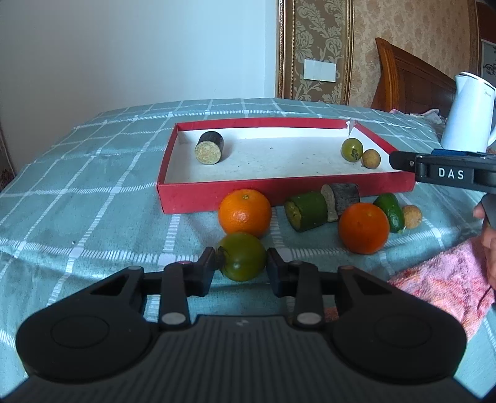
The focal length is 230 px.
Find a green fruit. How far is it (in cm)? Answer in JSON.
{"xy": [241, 255], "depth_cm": 14.2}
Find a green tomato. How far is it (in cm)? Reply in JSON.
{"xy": [352, 148], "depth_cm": 29.5}
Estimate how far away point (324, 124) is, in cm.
37.9
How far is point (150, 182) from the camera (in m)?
0.261
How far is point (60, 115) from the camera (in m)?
0.682
